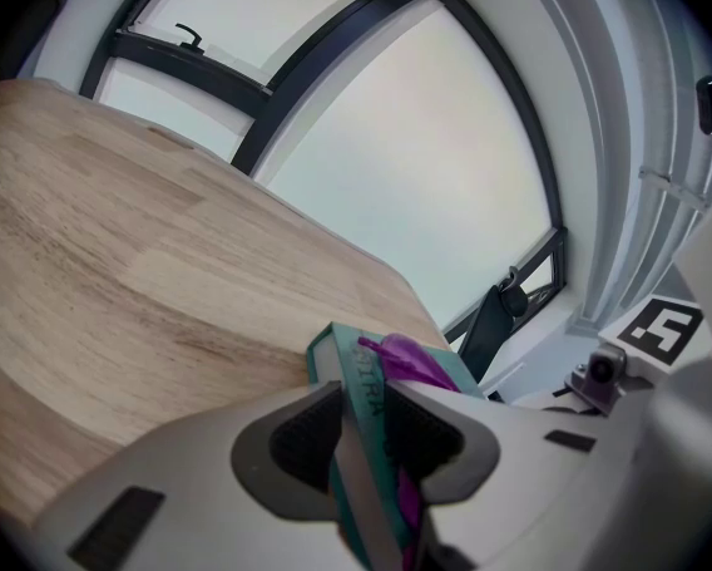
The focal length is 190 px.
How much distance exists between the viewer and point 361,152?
623 mm

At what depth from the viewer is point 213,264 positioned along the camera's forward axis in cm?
13.0

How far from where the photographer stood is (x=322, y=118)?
1.755 feet

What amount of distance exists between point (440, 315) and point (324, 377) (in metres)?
1.290

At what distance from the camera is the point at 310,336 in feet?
0.492

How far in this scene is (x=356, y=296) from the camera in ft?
0.857

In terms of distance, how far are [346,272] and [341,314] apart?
0.343 ft

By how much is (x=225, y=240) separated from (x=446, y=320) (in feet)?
4.633

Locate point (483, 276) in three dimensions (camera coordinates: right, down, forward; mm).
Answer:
(818, -60, 1080)

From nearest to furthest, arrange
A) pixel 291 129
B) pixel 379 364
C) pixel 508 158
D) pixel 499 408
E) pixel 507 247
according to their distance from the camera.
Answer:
pixel 499 408, pixel 379 364, pixel 291 129, pixel 508 158, pixel 507 247

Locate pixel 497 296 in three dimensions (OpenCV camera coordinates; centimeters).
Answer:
(57.1, 4.3, 65.8)

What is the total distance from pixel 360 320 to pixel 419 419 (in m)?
0.149

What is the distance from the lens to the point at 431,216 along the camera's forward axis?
80.9 centimetres

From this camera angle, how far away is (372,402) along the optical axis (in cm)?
9.7

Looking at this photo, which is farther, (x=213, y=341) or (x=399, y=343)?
(x=399, y=343)

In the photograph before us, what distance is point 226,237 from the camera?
160 millimetres

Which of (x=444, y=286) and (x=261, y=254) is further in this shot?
(x=444, y=286)

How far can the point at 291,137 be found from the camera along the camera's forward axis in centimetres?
55.7

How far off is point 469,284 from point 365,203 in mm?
839

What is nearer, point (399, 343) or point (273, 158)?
point (399, 343)

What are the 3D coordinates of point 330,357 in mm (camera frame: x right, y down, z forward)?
(-16, 45, 114)

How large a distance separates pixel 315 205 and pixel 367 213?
0.221 meters

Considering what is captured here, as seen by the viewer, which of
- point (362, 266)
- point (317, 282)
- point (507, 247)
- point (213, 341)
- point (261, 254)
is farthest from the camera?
point (507, 247)
